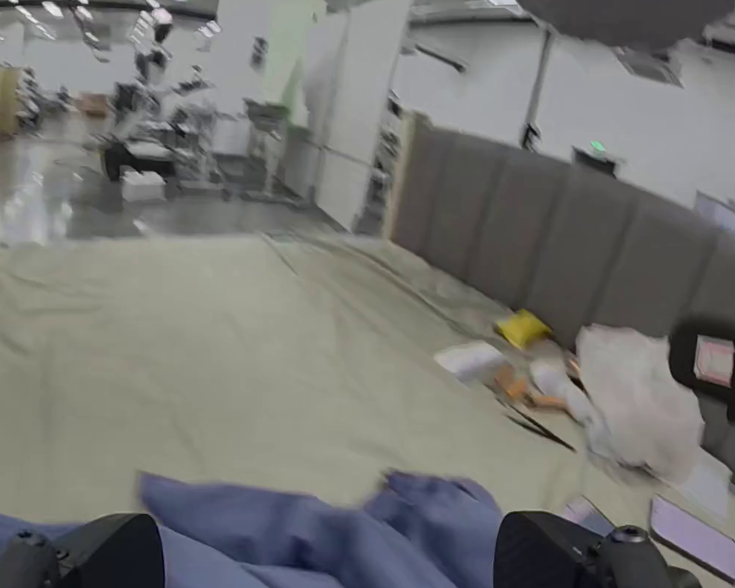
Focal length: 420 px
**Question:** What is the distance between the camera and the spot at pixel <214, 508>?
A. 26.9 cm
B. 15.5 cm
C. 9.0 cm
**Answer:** A. 26.9 cm

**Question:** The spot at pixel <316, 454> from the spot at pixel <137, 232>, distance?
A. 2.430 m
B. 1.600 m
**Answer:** A. 2.430 m

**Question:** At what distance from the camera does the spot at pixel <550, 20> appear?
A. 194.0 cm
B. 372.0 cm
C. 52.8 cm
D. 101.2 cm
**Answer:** D. 101.2 cm

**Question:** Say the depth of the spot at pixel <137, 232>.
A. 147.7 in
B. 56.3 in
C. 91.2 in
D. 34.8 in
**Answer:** C. 91.2 in

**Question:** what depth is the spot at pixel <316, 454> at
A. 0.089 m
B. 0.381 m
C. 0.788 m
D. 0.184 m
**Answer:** B. 0.381 m

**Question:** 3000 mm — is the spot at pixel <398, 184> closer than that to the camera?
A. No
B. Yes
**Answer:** B. Yes

